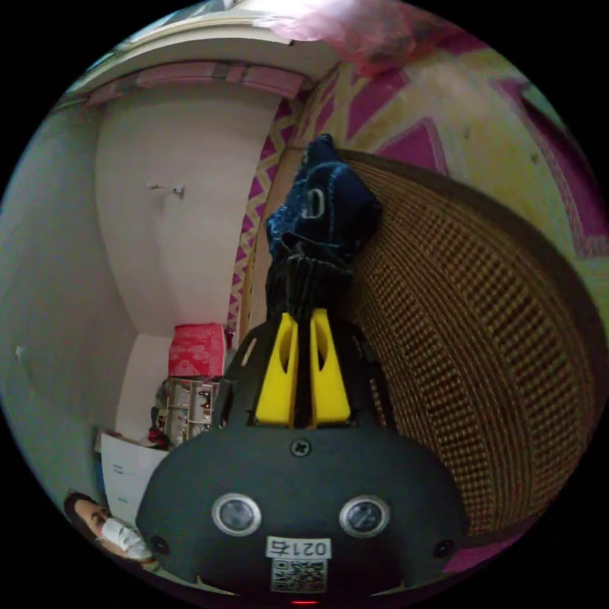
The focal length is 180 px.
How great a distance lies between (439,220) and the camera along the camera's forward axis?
128 mm

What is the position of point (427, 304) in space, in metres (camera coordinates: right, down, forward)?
(0.112, -0.004, 0.143)

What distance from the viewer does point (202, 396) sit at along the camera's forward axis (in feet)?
10.069

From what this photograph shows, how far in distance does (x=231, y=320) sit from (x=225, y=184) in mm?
2548

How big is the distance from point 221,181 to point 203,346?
294.8 centimetres

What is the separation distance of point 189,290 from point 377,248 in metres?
3.359

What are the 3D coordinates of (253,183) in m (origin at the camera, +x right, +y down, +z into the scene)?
(-0.603, -1.476, 1.755)

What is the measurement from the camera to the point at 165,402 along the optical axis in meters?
2.675

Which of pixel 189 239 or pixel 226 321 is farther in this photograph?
pixel 226 321

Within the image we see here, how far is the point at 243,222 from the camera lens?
6.952ft

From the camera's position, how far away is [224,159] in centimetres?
148.5

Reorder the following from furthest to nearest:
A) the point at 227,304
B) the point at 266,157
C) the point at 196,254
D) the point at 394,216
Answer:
1. the point at 227,304
2. the point at 196,254
3. the point at 266,157
4. the point at 394,216

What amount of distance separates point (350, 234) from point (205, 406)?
3.979 m

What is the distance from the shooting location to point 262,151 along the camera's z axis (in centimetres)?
150.0

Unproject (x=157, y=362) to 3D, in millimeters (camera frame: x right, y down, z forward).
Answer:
(-3381, 1210, 3181)

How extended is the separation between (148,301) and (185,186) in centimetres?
236.7

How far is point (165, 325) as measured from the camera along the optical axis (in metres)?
3.288

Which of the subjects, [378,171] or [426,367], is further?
[378,171]

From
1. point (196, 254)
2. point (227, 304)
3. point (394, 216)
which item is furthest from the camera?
point (227, 304)

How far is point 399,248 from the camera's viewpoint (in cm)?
17.6

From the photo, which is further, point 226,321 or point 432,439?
point 226,321

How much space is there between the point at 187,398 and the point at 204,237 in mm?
3072

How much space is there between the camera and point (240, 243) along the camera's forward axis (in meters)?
2.328
